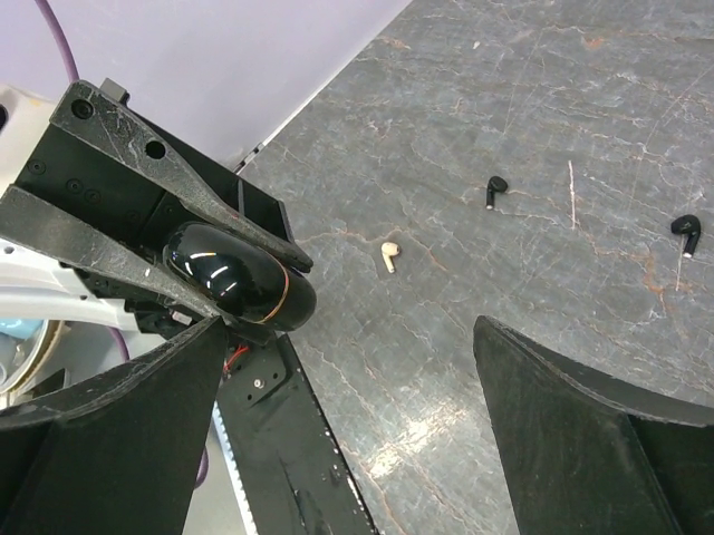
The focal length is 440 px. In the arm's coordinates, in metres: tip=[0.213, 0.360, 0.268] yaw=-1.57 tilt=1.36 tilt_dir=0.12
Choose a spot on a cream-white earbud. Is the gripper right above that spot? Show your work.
Cream-white earbud: pixel (391, 250)
Where the gripper would land: (507, 415)
Offset right in the image ≈ -0.088 m
Offset up in the image ≈ 0.169 m
Image right, in the arm's axes = (cos(yaw), sin(yaw)) = (cos(-1.57), sin(-1.57)) = (0.001, -1.000)
Image up, in the arm's axes = (-sin(yaw), cos(yaw)) = (1.000, 0.001)
Move = offset right × image right + offset up × image up = -0.088 × (0.001, -1.000) + 0.169 × (1.000, 0.001) = (0.169, 0.088) m
Goal = tip + move = (0.213, 0.360) + (0.169, 0.088) = (0.382, 0.448) m
Distance to move = √(0.169² + 0.088²) = 0.191 m
Lined up (within 0.02 m)? 0.191 ≥ 0.02, so no
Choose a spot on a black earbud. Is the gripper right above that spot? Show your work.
Black earbud: pixel (687, 225)
Where the gripper would land: (507, 415)
Offset right in the image ≈ 0.156 m
Offset up in the image ≈ 0.122 m
Image right, in the arm's axes = (cos(yaw), sin(yaw)) = (cos(-1.57), sin(-1.57)) = (0.001, -1.000)
Image up, in the arm's axes = (-sin(yaw), cos(yaw)) = (1.000, 0.001)
Move = offset right × image right + offset up × image up = 0.156 × (0.001, -1.000) + 0.122 × (1.000, 0.001) = (0.122, -0.156) m
Goal = tip + move = (0.213, 0.360) + (0.122, -0.156) = (0.335, 0.204) m
Distance to move = √(0.122² + (-0.156)²) = 0.198 m
Lined up (within 0.02 m)? 0.198 ≥ 0.02, so no
